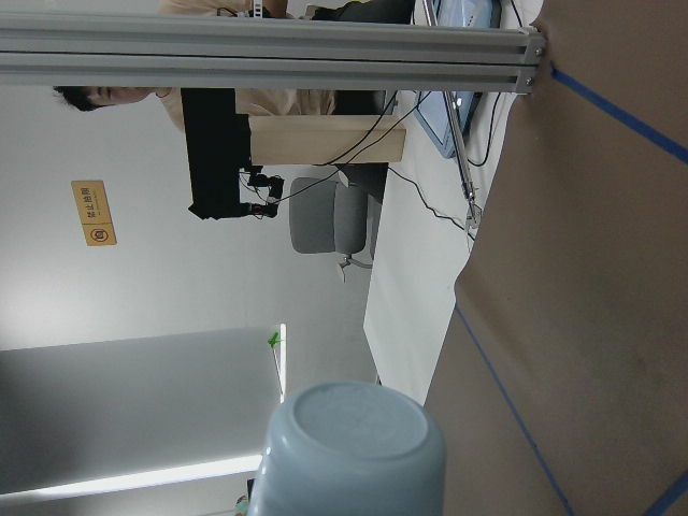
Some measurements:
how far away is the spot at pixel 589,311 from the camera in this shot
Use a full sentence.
The estimated depth of the spot at pixel 589,311 from the camera is 51.2 centimeters.
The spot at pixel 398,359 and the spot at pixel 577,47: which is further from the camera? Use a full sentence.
Of the spot at pixel 398,359 and the spot at pixel 577,47, the camera is farther from the spot at pixel 398,359.
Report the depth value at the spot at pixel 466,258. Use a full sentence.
In camera coordinates, the spot at pixel 466,258 has a depth of 100.2 centimeters.
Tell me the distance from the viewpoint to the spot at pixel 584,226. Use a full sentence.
From the lens, the spot at pixel 584,226 is about 51.1 centimeters away.
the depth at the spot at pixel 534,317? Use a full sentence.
Looking through the camera, the spot at pixel 534,317 is about 60.5 centimeters away.
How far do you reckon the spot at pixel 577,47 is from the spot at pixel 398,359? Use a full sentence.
From the spot at pixel 577,47 to the spot at pixel 398,359 it is 108.6 centimeters.
